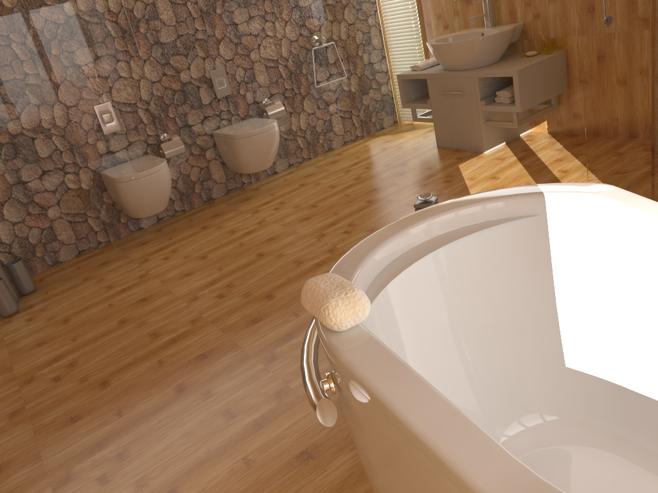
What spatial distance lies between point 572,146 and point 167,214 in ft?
9.53

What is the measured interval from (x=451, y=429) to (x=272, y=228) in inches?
112

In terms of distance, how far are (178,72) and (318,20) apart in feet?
4.20

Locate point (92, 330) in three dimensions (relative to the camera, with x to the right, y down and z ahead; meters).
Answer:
(-1.20, 0.43, 2.91)

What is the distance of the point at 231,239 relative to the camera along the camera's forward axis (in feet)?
11.9

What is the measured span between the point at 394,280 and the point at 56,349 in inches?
82.3

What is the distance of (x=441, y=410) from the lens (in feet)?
2.99

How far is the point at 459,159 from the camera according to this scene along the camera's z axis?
4034 millimetres

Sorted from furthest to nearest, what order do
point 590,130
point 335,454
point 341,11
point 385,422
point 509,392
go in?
point 341,11 → point 590,130 → point 335,454 → point 509,392 → point 385,422

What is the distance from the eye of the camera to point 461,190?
349 cm

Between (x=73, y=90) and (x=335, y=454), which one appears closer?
(x=335, y=454)

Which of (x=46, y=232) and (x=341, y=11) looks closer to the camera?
(x=46, y=232)

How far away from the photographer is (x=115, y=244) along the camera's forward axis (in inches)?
160

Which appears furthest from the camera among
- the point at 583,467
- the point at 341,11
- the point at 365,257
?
the point at 341,11

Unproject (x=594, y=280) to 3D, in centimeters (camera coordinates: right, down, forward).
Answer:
(68, 9, 146)

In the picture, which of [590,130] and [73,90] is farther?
[73,90]

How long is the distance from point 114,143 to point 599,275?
3.43 metres

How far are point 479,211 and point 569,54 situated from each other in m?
2.80

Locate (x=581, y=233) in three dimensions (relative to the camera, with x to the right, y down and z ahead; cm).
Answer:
(64, -3, 143)

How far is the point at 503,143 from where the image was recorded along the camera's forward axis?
4.10 meters

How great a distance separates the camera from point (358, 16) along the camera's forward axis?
4876 millimetres

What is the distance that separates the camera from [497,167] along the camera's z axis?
370 cm

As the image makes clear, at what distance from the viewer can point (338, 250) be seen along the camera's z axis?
10.2 ft
